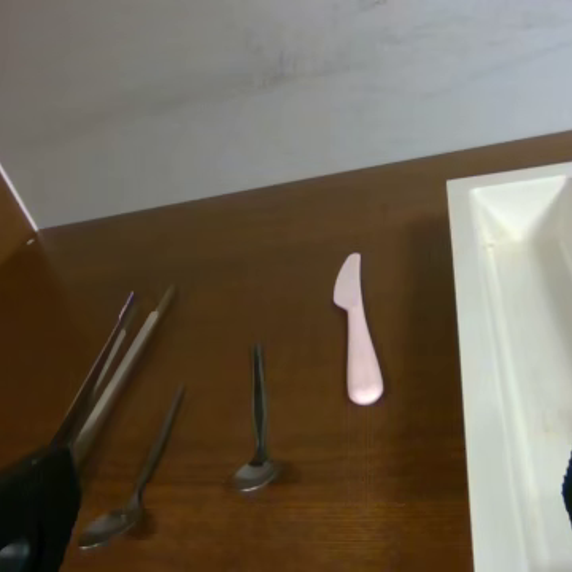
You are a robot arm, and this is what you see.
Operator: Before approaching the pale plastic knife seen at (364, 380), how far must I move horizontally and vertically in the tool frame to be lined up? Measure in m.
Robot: Right 0.024 meters / down 0.121 meters
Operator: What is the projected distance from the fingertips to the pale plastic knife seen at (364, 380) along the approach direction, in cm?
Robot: 19.2 centimeters
